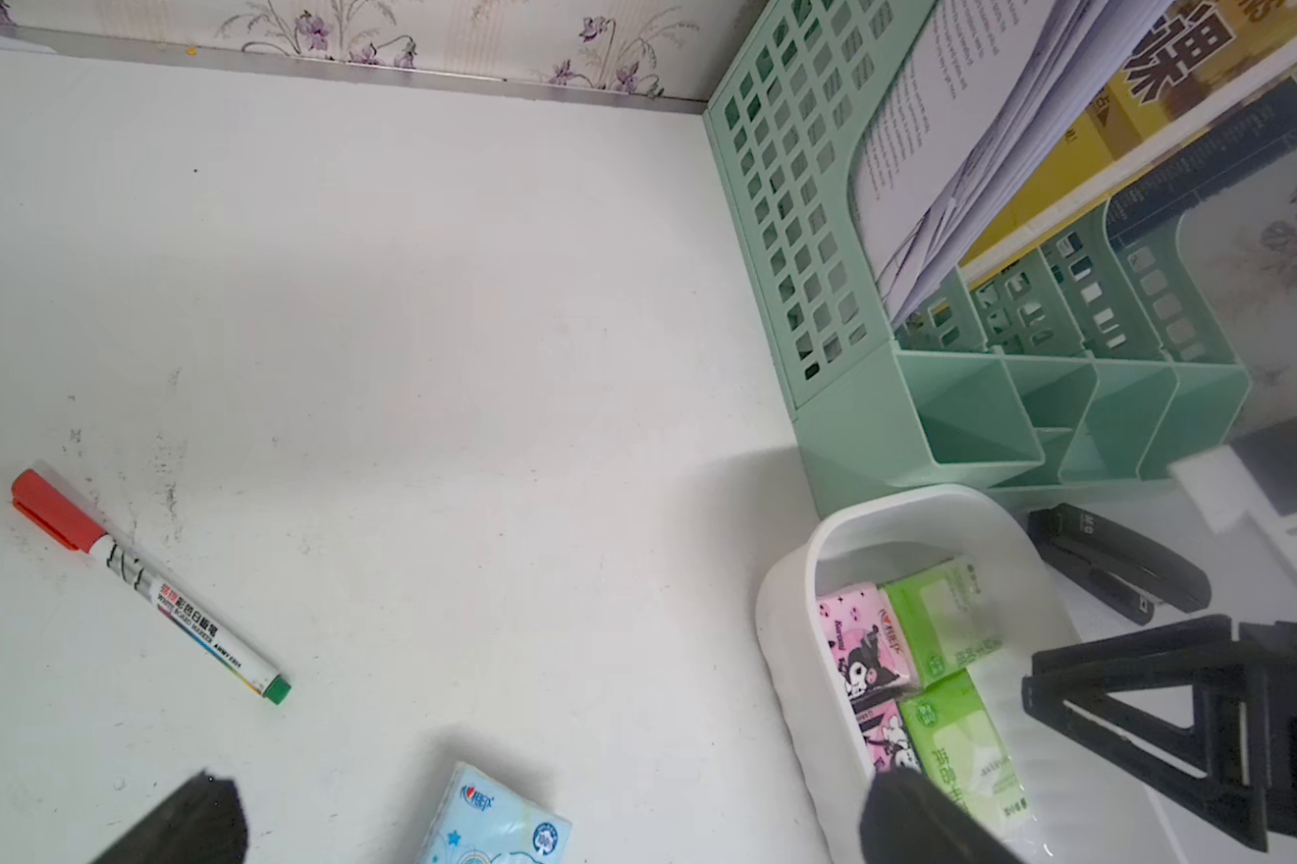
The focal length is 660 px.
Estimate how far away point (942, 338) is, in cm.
42.3
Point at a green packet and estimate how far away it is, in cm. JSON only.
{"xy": [939, 610], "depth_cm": 36.6}
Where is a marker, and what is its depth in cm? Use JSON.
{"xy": [42, 503], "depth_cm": 28.0}
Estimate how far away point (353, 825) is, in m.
0.278
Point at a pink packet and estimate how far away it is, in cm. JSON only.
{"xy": [874, 667], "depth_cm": 34.4}
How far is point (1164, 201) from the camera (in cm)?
47.5
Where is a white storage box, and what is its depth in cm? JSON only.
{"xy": [1096, 842], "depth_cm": 34.6}
